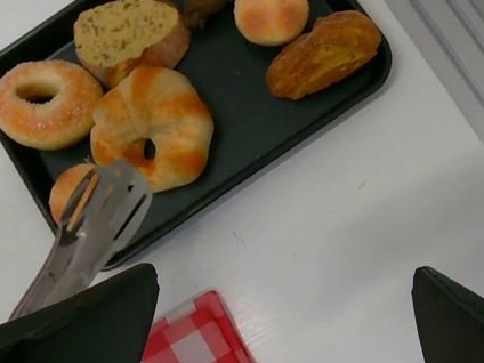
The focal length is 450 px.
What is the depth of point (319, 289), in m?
0.392
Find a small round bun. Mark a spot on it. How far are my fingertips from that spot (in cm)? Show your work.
Where the fingertips would meet: pixel (282, 276), depth ~ 14.9 cm
Small round bun: pixel (271, 5), depth ~ 38.9 cm
Ahead = object depth - fingertip depth = 38.9 - 14.9 = 24.0 cm
Right of the fingertips ~ -2.0 cm
Down from the fingertips ~ -20.5 cm
Straight-line distance = sqrt(ahead**2 + right**2 + down**2) = sqrt(24.0**2 + (-2.0)**2 + (-20.5)**2) = 31.6 cm
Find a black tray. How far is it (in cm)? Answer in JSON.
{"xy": [258, 124], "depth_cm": 41.6}
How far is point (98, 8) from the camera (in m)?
0.419
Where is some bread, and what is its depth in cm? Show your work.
Position in the image: (121, 35)
Edges: (78, 55), (183, 21)
Span in the image = sqrt((183 - 78)**2 + (55 - 21)**2) = 110 px
Real span ~ 10.3 cm
Depth = focal length * real span / span in the image = 450 * 10.3 / 110 = 42.1 cm
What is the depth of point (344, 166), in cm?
40.6
